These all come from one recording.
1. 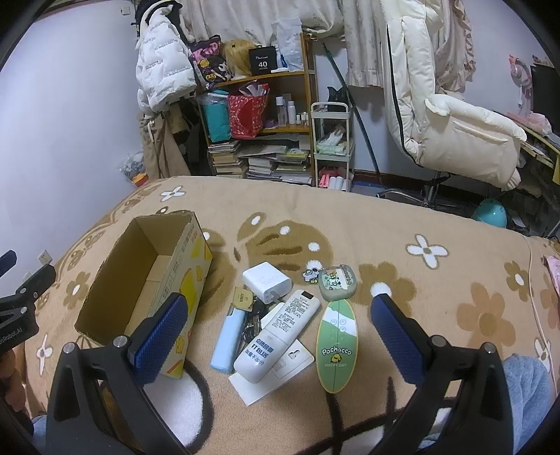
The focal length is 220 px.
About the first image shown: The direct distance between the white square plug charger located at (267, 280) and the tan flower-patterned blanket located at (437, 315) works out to 27.5cm.
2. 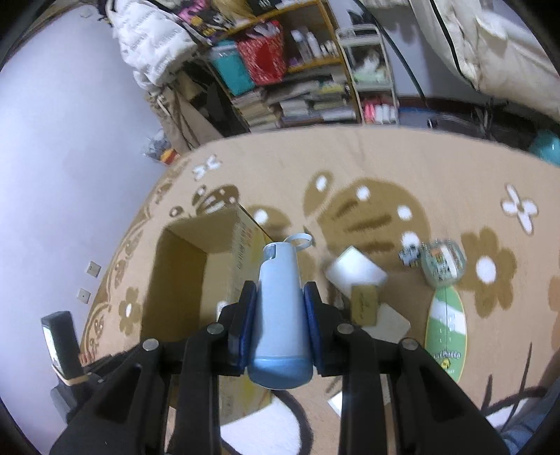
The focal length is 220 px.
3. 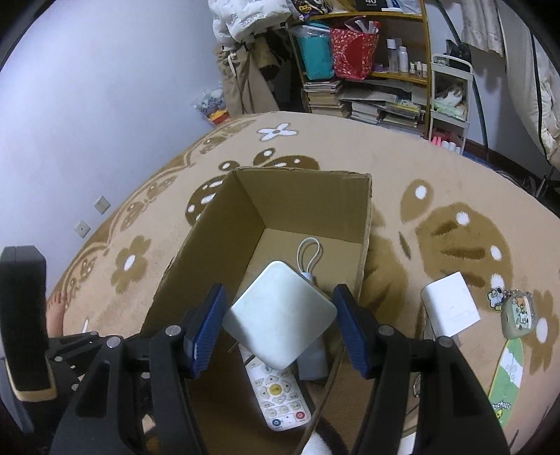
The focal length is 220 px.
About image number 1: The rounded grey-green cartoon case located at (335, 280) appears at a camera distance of 30.4cm.
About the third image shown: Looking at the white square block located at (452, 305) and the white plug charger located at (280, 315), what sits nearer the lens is the white plug charger.
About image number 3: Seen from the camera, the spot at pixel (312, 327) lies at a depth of 10.2cm.
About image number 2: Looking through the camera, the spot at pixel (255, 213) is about 37.9cm away.
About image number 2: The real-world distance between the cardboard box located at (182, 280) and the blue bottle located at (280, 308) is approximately 25.9cm.
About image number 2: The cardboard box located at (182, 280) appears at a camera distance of 30.6cm.
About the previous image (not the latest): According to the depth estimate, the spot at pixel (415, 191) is 27.3cm from the camera.
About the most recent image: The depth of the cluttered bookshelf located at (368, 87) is 85.2cm.
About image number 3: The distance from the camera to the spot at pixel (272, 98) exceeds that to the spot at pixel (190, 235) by 87.4cm.
